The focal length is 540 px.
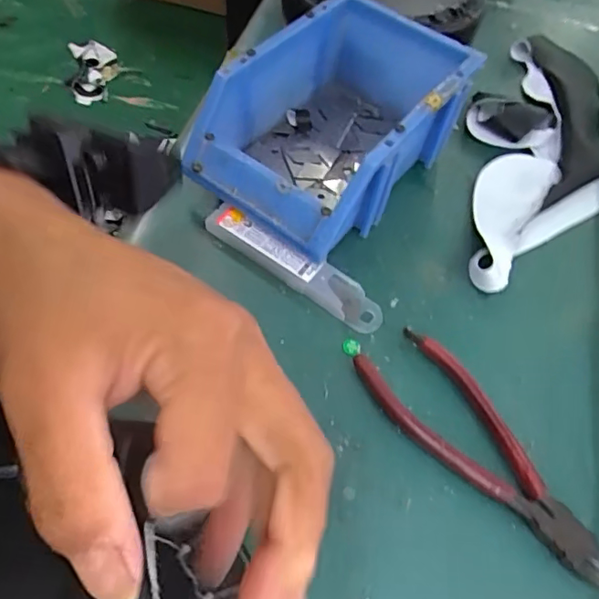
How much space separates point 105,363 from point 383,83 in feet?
1.18

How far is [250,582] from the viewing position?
0.482 ft

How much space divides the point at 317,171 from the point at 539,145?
0.584ft

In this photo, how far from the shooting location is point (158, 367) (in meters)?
0.14

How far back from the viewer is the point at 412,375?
0.32 meters

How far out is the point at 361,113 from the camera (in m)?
0.43

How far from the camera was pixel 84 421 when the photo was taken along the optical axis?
13.3cm

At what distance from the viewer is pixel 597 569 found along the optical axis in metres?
0.27

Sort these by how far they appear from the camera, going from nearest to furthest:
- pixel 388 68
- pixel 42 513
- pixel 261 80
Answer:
1. pixel 42 513
2. pixel 261 80
3. pixel 388 68

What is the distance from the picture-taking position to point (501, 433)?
0.980ft

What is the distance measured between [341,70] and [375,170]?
0.507 ft

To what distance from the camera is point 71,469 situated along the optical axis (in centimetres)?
12.9

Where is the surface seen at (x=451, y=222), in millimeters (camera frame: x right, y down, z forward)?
(106, -54, 382)

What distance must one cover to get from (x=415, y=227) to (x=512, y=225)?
65 mm

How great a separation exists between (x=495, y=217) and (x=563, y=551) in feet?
0.67

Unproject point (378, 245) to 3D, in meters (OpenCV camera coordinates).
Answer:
(0.053, -0.037, 0.367)

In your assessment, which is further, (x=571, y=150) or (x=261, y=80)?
(x=571, y=150)

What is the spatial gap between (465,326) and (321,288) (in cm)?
9.2

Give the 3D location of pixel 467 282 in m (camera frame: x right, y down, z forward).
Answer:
(0.109, -0.011, 0.358)

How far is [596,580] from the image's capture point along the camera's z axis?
26.7cm

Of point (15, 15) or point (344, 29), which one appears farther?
point (15, 15)

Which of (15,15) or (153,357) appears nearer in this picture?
(153,357)

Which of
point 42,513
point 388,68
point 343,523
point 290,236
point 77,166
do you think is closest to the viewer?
point 42,513
